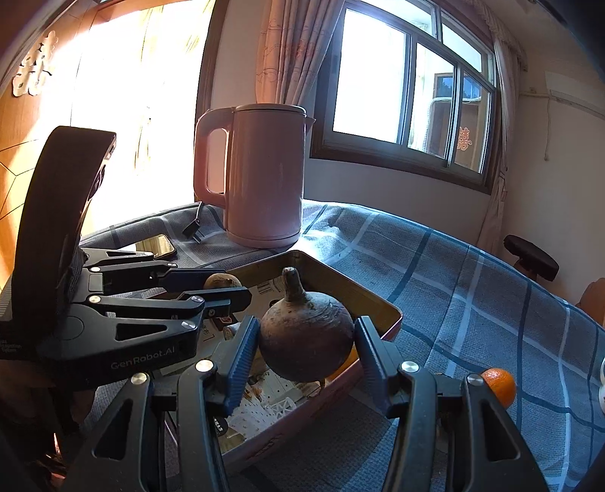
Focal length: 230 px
depth from camera for the stem at pixel column 302, row 352
A rough figure will do.
10 centimetres

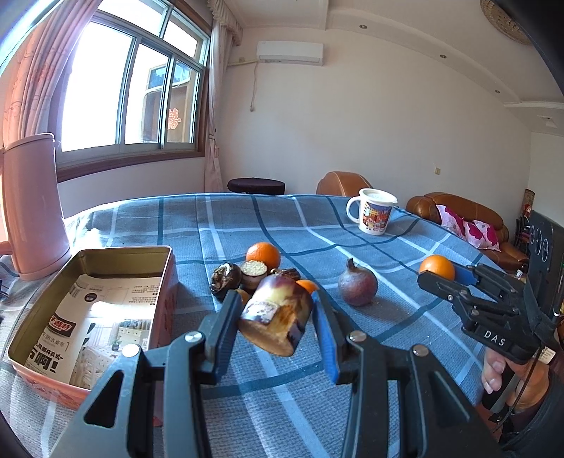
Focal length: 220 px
depth from camera for the pomegranate-like fruit at pixel column 358, row 285
A rough figure will do.
23 centimetres

